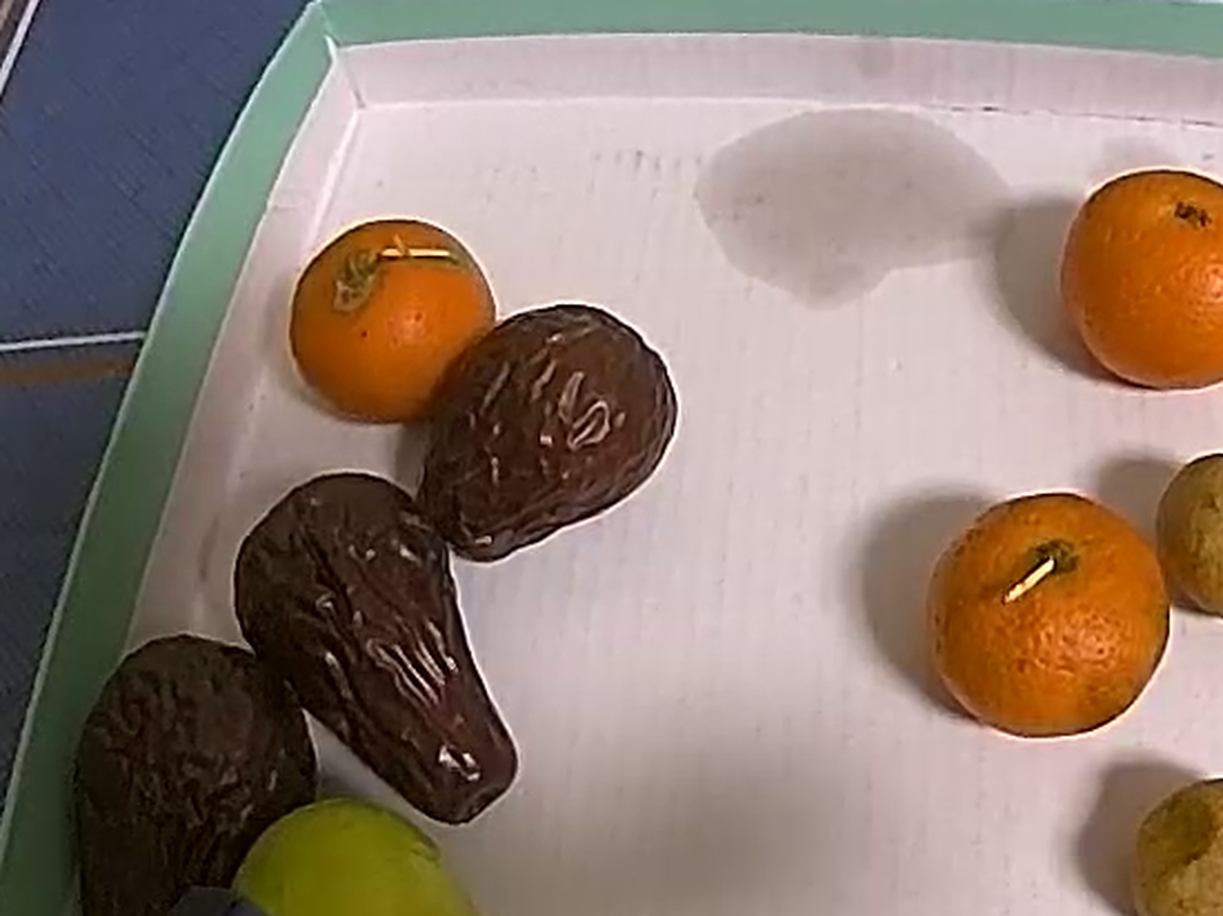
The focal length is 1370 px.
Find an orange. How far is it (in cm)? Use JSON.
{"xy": [388, 319], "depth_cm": 21.6}
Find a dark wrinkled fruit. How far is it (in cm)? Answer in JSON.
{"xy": [179, 772], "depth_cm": 17.7}
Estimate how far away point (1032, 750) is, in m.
0.204
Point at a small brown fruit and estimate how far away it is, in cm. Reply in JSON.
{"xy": [1217, 859], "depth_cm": 17.5}
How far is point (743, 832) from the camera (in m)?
0.200
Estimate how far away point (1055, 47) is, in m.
0.258
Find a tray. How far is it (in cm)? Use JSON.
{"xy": [1003, 16], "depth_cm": 25.3}
